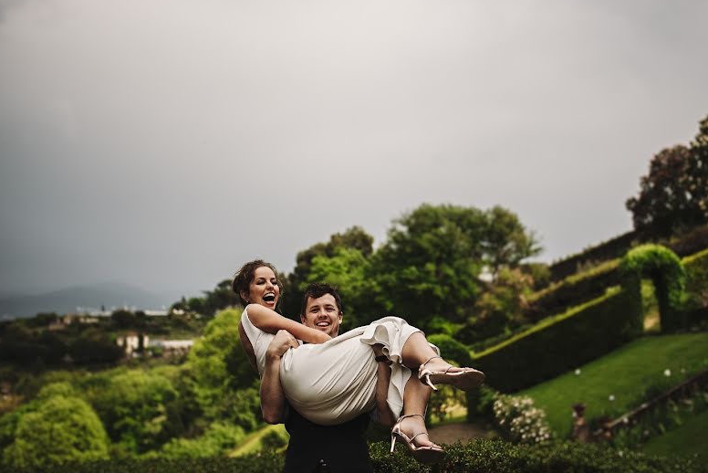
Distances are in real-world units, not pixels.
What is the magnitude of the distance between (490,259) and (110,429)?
29.4m

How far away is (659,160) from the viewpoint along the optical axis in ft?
105

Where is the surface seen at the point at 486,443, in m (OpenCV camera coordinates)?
(1.17, 1.83, 4.92)

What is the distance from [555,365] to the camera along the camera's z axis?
54.5 feet

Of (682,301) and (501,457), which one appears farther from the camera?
(682,301)

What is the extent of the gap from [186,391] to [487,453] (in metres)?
36.1

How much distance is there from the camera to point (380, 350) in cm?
261

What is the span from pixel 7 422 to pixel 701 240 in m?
34.8

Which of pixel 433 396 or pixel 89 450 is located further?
pixel 89 450

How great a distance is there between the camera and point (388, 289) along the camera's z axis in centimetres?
2840

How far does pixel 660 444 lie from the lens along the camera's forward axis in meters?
9.32

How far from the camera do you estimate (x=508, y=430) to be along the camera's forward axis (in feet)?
36.0

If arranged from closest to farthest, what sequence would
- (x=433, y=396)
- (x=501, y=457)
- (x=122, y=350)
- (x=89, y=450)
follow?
(x=501, y=457) < (x=433, y=396) < (x=89, y=450) < (x=122, y=350)

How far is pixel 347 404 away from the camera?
102 inches

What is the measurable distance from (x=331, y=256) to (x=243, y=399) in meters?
15.6

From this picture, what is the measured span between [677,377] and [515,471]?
8.81 m

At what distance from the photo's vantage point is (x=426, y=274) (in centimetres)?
2740

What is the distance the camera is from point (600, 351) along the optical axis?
16.9 meters

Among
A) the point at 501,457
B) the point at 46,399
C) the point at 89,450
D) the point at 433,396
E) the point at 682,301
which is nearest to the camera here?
the point at 501,457

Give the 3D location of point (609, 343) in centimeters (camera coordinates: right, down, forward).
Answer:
(780, 328, 1708)

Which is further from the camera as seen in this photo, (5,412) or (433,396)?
(5,412)

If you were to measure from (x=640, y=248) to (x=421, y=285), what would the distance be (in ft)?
35.9

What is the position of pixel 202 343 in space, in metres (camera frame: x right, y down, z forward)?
(-10.47, 7.40, 38.22)
